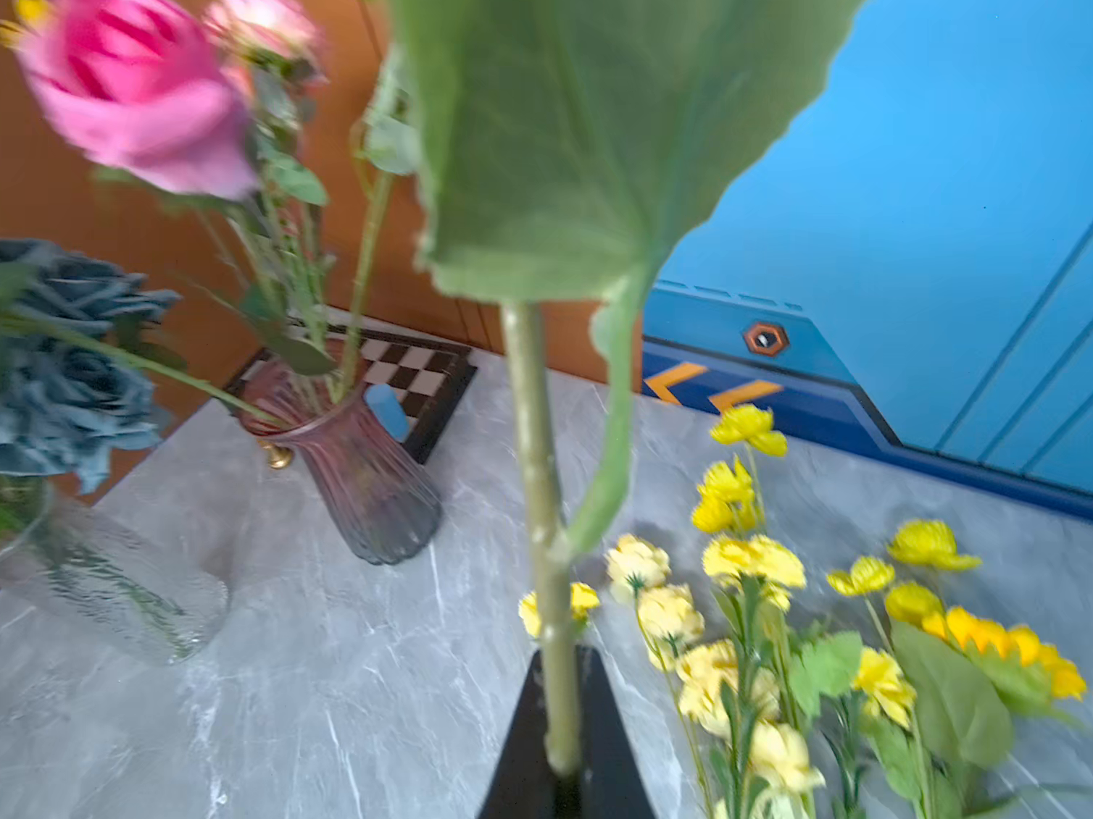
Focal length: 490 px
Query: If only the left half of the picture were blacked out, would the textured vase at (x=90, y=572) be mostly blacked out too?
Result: yes
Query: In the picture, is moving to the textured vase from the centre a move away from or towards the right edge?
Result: away from
